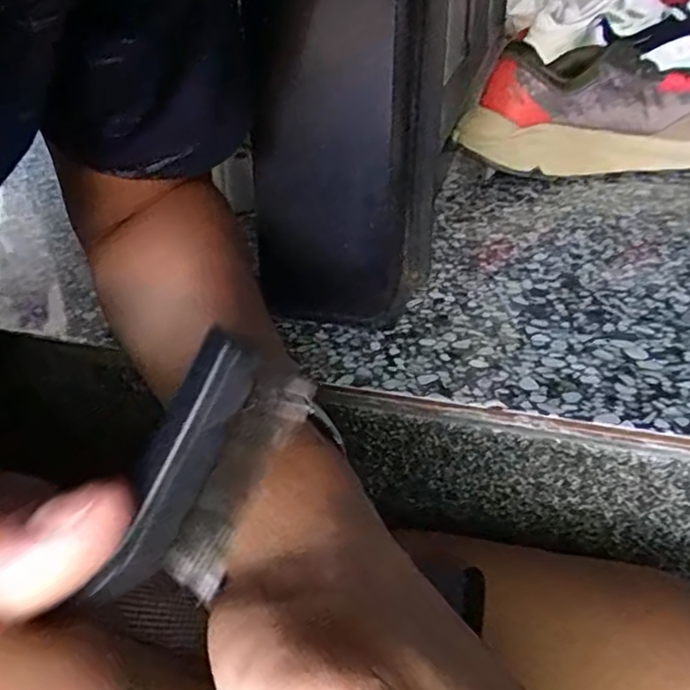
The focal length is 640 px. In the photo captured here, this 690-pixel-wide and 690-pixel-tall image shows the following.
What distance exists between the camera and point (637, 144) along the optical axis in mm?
609

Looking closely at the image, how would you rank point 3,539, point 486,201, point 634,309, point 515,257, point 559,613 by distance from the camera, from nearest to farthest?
point 3,539, point 559,613, point 634,309, point 515,257, point 486,201

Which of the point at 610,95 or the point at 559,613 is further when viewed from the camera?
the point at 610,95

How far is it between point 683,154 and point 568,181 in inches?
4.64

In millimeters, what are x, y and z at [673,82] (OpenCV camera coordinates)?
(307, -247, 623)

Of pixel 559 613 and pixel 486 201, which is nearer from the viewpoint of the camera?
pixel 559 613

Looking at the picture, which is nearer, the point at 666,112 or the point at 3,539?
the point at 3,539

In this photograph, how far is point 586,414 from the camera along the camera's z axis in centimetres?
30.1

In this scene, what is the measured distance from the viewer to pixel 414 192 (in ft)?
1.292

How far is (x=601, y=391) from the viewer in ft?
1.044

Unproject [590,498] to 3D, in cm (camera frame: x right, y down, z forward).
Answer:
(11.5, 7.2, 31.3)

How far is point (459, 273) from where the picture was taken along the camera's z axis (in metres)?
0.437

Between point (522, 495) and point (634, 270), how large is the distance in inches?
8.02

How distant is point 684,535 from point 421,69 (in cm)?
26.8

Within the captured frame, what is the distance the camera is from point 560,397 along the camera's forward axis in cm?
31.3

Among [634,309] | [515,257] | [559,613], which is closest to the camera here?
[559,613]

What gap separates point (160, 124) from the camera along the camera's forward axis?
304 mm

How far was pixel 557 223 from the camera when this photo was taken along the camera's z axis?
0.524 metres

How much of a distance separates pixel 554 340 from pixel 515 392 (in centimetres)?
6.1

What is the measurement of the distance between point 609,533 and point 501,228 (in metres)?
0.263

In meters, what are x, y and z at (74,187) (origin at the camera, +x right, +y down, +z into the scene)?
(-0.142, -0.082, 0.322)

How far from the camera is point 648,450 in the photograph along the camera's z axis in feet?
0.962

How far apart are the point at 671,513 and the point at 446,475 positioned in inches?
3.94
